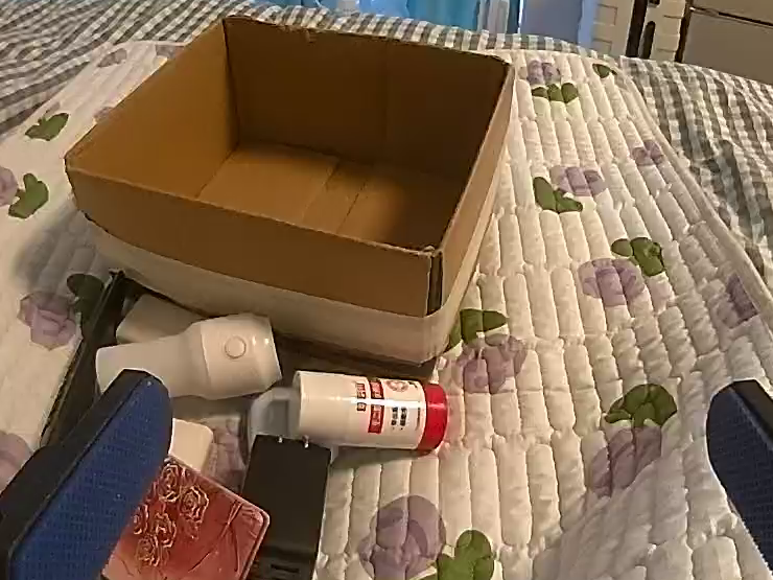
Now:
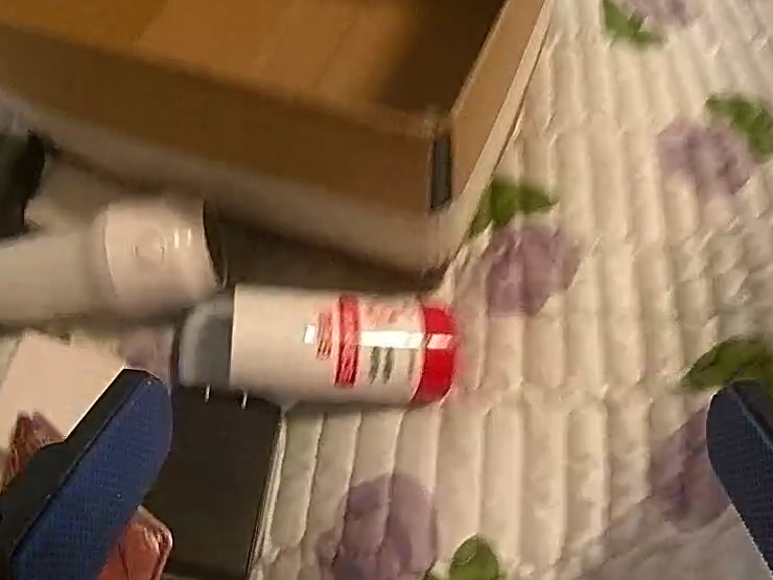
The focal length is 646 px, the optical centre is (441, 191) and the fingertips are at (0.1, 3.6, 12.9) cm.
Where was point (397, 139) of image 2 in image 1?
[409, 258]
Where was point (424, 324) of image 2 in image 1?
[425, 395]
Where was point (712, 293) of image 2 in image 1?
[619, 364]
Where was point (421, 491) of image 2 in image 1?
[429, 505]
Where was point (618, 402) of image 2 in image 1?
[561, 439]
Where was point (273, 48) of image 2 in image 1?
[306, 210]
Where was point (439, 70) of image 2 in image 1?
[422, 230]
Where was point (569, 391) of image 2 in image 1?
[526, 436]
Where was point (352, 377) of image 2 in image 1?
[380, 426]
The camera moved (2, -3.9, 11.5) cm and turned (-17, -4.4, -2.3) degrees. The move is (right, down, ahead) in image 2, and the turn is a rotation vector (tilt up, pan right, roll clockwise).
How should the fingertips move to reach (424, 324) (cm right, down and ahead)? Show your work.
Same point in image 1: (425, 395)
Lens distortion: small
Without the rotation = (425, 395) rotated by (17, 4.4, 2.3) degrees = (471, 197)
Parallax in y = 197 - 324 = -127 px
Pixels from centre = 197 - 191 = 6 px
Depth = (focal length * move down - pixels from centre * move ahead) / parallax = (646 * (-3.9) - 6 * 11.5) / (-127) = (-2519.4 - 69) / (-127) = -2588.4 / (-127) = 20.4 cm
Right of the camera = (x - centre x) * depth / focal length = (424 - 441) * 20.4 / 646 = -0.5 cm
Down from the camera = (y - centre y) * depth / focal length = (324 - 191) * 20.4 / 646 = 4.2 cm
Offset = (right, down, depth) - fingertips = (-0.5, 4.2, 20.4) - (0.1, 3.6, 12.9) = (-0.6, 0.6, 7.5) cm
Would the fingertips close on that exact spot? no
